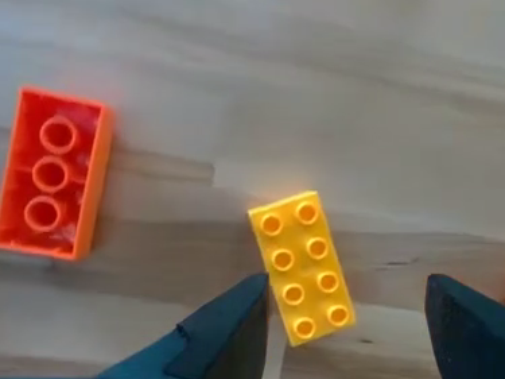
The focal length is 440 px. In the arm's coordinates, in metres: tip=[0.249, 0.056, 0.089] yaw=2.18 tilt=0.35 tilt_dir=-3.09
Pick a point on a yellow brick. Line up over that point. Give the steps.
Yellow brick: pixel (290, 221)
Going straight down, the gripper lands at: (302, 253)
Gap right in the picture ≈ -0.005 m
Gap up in the picture ≈ 0.014 m
Picture right, in the arm's axes = (cos(yaw), sin(yaw)) = (cos(2.18), sin(2.18)) = (-0.572, 0.820)
Picture up, in the arm's axes = (-sin(yaw), cos(yaw)) = (-0.820, -0.572)
Move = gap right × picture right + gap up × picture up = -0.005 × (-0.572, 0.820) + 0.014 × (-0.820, -0.572) = (-0.009, -0.012) m
New position = tip + move = (0.249, 0.056) + (-0.009, -0.012) = (0.240, 0.044) m
Length of the move = √((-0.009)² + (-0.012)²) = 0.015 m
Lined up before the move (within 0.02 m)? 0.015 < 0.02, so yes
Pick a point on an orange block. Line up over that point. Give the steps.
Orange block: pixel (50, 194)
Going straight down, the gripper lands at: (302, 253)
Gap right in the picture ≈ -0.103 m
Gap up in the picture ≈ 0.027 m
Picture right, in the arm's axes = (cos(yaw), sin(yaw)) = (cos(2.18), sin(2.18)) = (-0.572, 0.820)
Picture up, in the arm's axes = (-sin(yaw), cos(yaw)) = (-0.820, -0.572)
Move = gap right × picture right + gap up × picture up = -0.103 × (-0.572, 0.820) + 0.027 × (-0.820, -0.572) = (0.037, -0.100) m
New position = tip + move = (0.249, 0.056) + (0.037, -0.100) = (0.286, -0.044) m
Length of the move = √(0.037² + (-0.100)²) = 0.107 m
Lined up before the move (within 0.02 m)? 0.107 ≥ 0.02, so no
